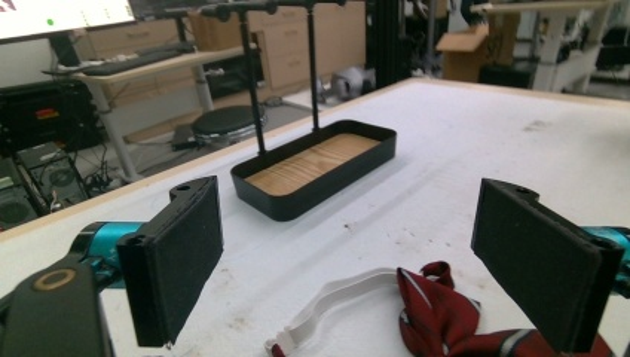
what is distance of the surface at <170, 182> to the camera 0.407 m
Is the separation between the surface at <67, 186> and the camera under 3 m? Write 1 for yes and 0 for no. 1
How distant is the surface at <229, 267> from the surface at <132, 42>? 2.362 m
